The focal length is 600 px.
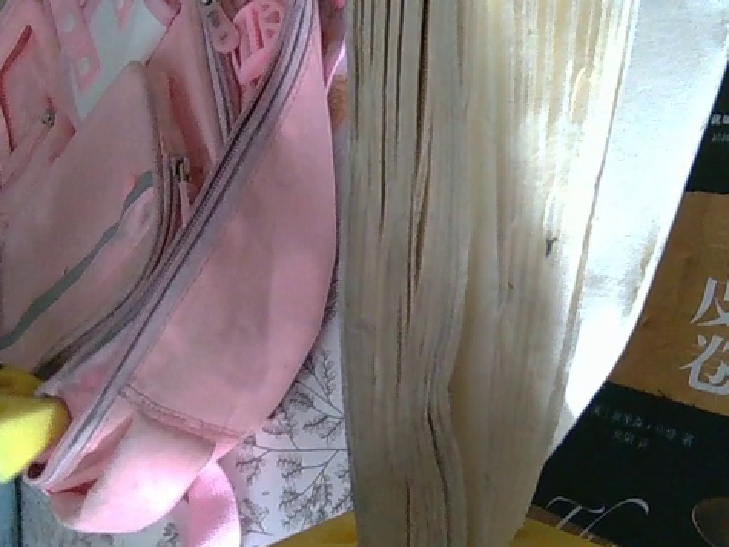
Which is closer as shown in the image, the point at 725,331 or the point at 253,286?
the point at 725,331

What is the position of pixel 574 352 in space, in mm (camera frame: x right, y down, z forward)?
(23, 9, 64)

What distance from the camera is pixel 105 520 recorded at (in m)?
0.287

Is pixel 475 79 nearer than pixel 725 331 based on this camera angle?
Yes

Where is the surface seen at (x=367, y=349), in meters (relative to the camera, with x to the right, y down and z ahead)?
(0.000, 0.008, 0.060)

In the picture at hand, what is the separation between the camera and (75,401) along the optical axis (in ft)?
0.978

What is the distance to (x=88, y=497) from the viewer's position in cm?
28.2

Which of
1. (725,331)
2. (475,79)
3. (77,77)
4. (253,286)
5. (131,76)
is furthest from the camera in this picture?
(77,77)

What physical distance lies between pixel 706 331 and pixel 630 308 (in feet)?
0.341

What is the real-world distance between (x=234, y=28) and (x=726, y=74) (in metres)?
0.225

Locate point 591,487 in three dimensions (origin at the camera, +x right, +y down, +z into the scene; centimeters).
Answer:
(6.6, 6.3, 16.7)

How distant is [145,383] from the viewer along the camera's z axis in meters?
0.251

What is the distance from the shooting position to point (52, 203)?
1.276ft

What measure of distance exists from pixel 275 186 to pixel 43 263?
0.662 ft

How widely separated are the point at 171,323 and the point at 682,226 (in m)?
0.190

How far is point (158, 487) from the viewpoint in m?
0.276

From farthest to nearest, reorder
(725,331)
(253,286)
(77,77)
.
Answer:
(77,77) > (253,286) > (725,331)

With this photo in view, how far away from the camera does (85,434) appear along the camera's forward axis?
10.53 inches

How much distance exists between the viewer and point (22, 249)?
413 mm

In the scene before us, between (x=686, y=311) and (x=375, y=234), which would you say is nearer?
(x=375, y=234)

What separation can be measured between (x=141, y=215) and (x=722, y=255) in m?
0.250

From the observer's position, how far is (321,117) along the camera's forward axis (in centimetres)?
27.6

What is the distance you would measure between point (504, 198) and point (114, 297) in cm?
28.1
